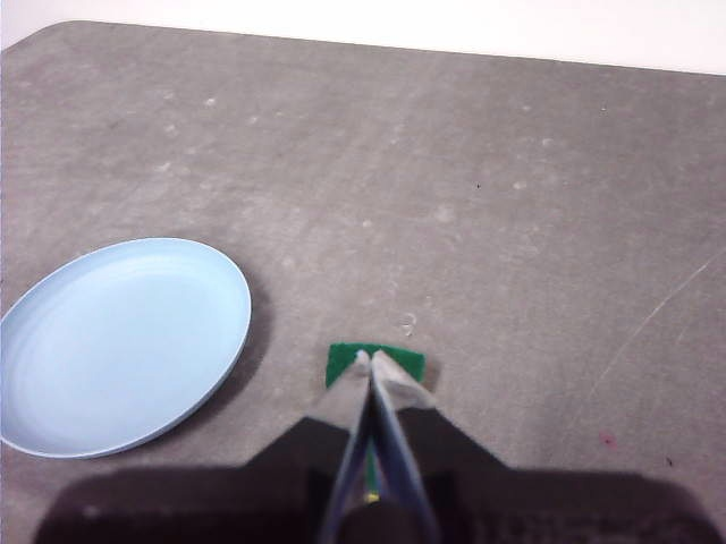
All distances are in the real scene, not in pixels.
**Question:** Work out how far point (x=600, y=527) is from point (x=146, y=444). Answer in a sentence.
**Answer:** The distance of point (x=600, y=527) from point (x=146, y=444) is about 36.3 centimeters.

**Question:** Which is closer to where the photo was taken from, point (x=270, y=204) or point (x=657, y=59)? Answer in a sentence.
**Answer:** Comparing point (x=270, y=204) and point (x=657, y=59), the smaller distance from the camera belongs to point (x=270, y=204).

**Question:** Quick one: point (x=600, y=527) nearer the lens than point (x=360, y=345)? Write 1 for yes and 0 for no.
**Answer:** 1

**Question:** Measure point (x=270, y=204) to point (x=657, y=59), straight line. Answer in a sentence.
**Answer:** Point (x=657, y=59) lies at a distance from point (x=270, y=204) of about 52.3 centimeters.

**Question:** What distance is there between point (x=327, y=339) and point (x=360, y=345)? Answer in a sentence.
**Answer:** The estimated distance from point (x=360, y=345) to point (x=327, y=339) is 5.2 centimeters.

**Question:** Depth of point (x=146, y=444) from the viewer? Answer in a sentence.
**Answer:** The picture puts point (x=146, y=444) at a depth of 35.5 centimeters.

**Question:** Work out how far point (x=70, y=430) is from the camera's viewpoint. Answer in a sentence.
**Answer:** The depth at point (x=70, y=430) is 35.3 centimeters.

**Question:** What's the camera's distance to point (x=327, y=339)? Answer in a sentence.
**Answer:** Point (x=327, y=339) appears at a camera distance of 40.5 centimeters.

